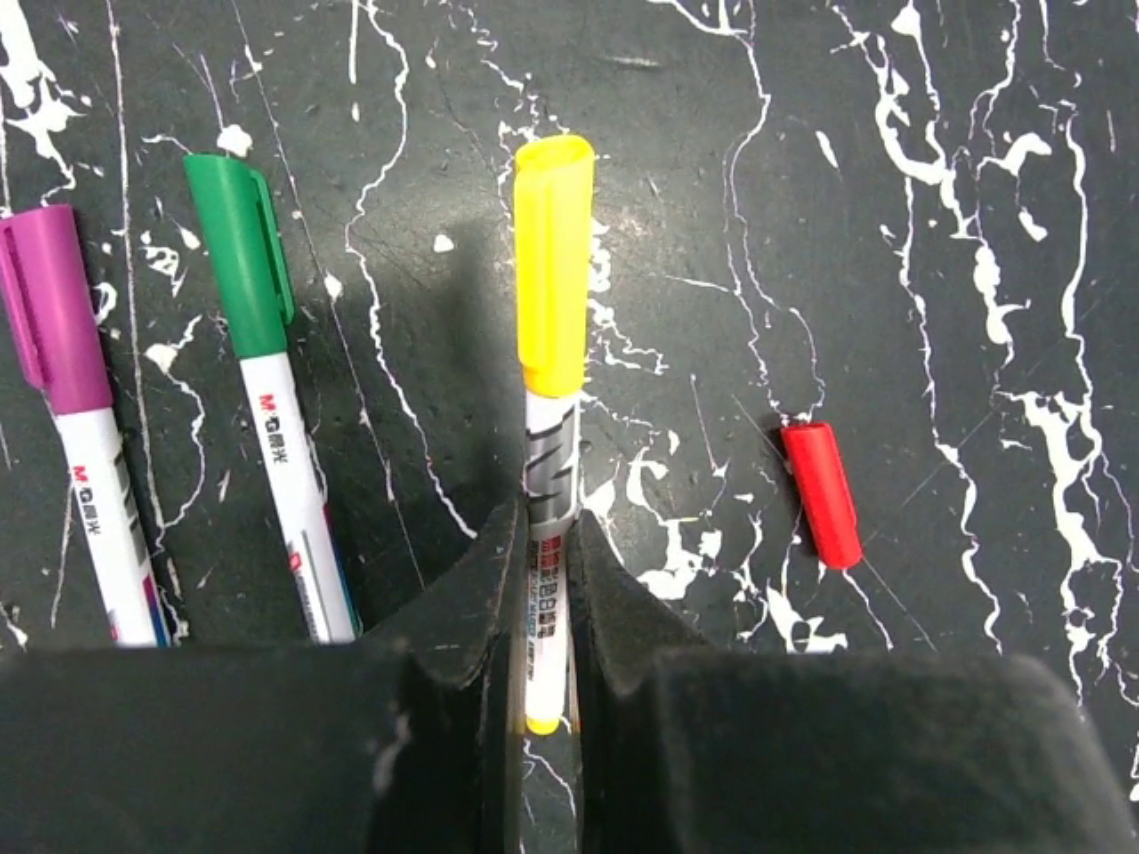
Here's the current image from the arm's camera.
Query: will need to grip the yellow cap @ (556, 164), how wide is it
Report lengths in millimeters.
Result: The yellow cap @ (556, 164): about 11 millimeters.
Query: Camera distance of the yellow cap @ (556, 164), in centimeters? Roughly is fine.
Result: Roughly 10 centimeters from the viewpoint.
